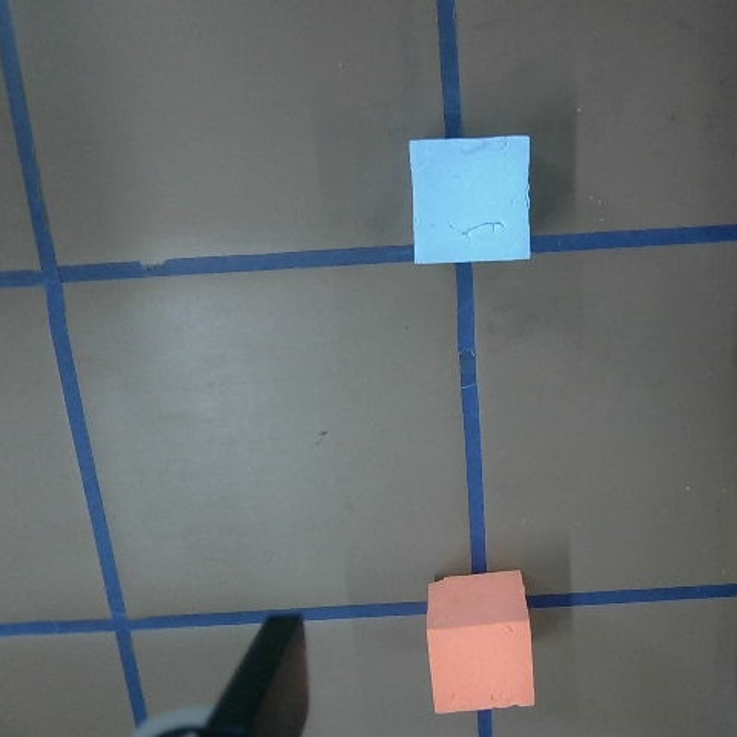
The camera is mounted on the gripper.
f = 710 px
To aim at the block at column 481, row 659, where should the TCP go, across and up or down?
left 0.3 centimetres / down 14.4 centimetres
